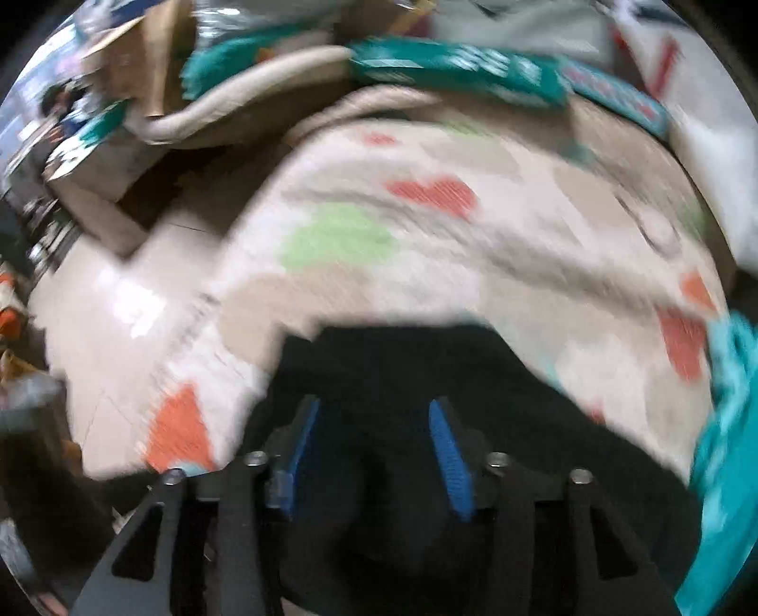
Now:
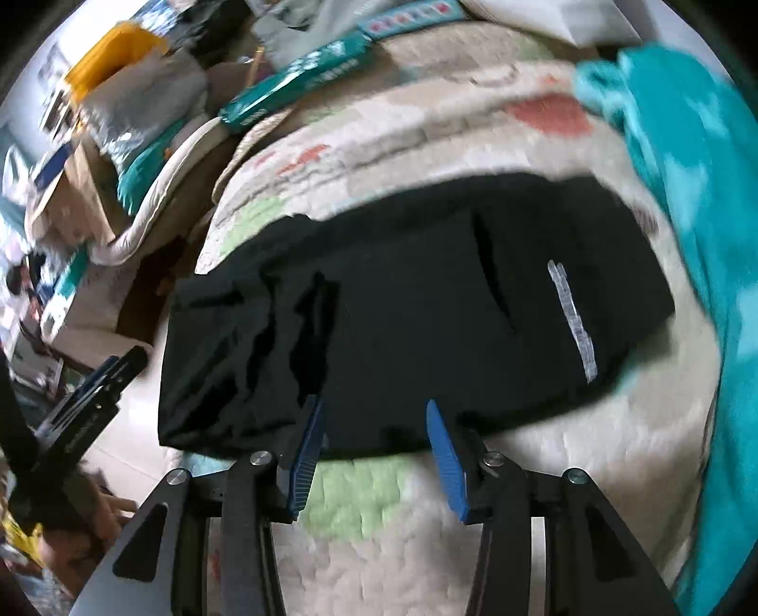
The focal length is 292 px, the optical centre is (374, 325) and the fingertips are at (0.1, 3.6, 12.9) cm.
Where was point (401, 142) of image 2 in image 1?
[559, 273]
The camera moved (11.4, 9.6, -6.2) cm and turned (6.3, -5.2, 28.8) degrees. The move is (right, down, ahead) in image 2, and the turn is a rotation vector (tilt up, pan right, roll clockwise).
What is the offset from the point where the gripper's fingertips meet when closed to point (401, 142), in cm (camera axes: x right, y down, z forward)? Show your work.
In image 1: (559, 273)
Lens distortion: too large to triangulate
Depth: about 26.4 cm
Right of the camera: about 2.8 cm
Down from the camera: about -19.3 cm
Offset = (right, down, depth) - fingertips = (2.8, -19.3, 26.4) - (0.1, 3.6, 12.9) = (2.7, -22.9, 13.5) cm
If I closed now, would that point be between the fingertips? no
